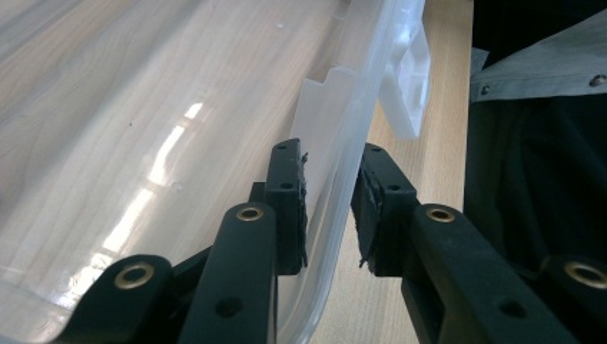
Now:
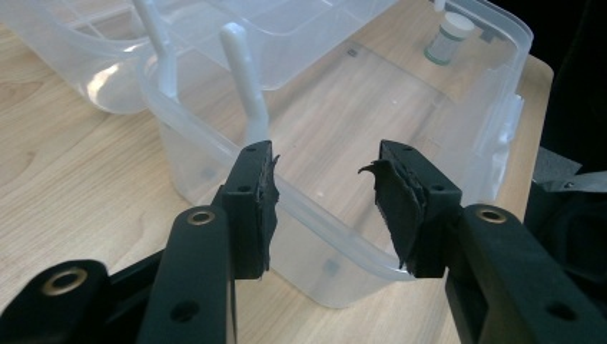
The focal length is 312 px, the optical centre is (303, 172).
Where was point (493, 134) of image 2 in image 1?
[388, 31]
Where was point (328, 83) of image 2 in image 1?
[181, 19]
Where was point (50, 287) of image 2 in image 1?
on the gripper
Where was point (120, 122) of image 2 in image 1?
out of view
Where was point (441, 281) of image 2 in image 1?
hidden
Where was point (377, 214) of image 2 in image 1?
hidden
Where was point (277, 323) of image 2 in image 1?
out of view
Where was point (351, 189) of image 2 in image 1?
[228, 165]
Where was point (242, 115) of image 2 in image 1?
[42, 94]
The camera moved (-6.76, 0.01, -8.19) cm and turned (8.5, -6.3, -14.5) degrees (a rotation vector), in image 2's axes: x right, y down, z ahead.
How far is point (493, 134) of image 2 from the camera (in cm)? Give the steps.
Same point in image 1: (388, 31)
Lens distortion: small
Corrected for the turn = (388, 31) rotated by (-8.5, 6.3, 14.5) degrees = (448, 108)
Disparity in x = 448 - 493 = -45 px
Pixels from centre = 448 - 303 = 145 px
Depth = (focal length * move right - pixels from centre * move ahead) / disparity = (312 * (-6.76) - 145 * (-8.19)) / (-45) = (-2109.12 - (-1187.55)) / (-45) = -921.57 / (-45) = 20.5 cm
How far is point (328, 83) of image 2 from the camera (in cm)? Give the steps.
Same point in image 1: (181, 19)
Lens distortion: small
Corrected for the turn = (181, 19) rotated by (-8.5, 6.3, 14.5) degrees = (257, 57)
Disparity in x = 257 - 328 = -71 px
Pixels from centre = 257 - 303 = -46 px
Depth = (focal length * move right - pixels from centre * move ahead) / disparity = (312 * (-6.76) - (-46) * (-8.19)) / (-71) = (-2109.12 - 376.74) / (-71) = -2485.86 / (-71) = 35.0 cm
